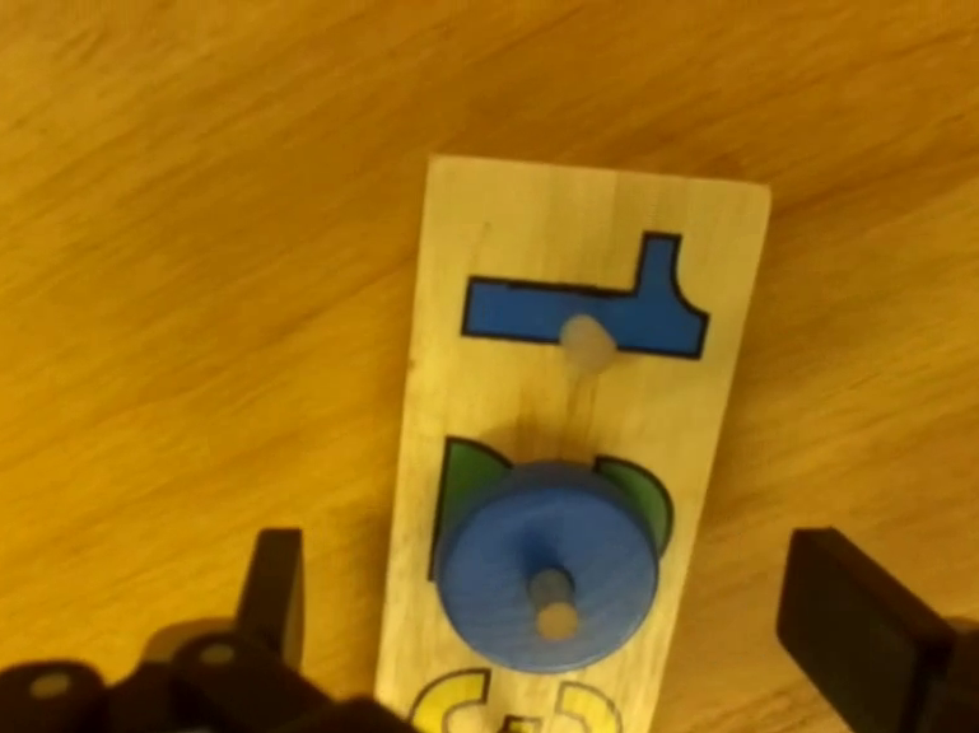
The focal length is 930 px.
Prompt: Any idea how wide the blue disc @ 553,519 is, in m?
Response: 0.038 metres.

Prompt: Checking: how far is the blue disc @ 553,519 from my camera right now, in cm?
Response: 15.5 centimetres.

